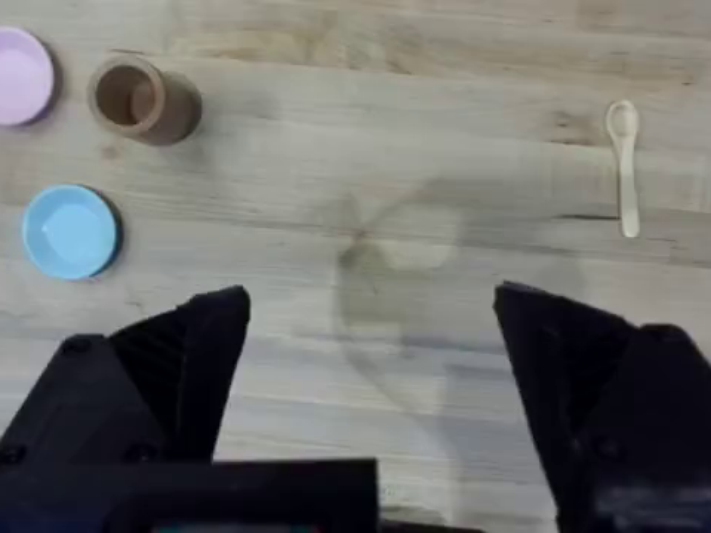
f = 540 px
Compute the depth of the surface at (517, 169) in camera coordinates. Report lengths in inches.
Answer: 17.5 inches.
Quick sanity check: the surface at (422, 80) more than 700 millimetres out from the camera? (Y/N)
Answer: N.
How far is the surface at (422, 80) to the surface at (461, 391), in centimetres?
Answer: 26.2 centimetres.
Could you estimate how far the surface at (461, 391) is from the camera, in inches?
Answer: 18.1 inches.
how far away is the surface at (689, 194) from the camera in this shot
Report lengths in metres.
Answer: 0.439 metres.
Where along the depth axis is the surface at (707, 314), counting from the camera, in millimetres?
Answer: 446 millimetres.
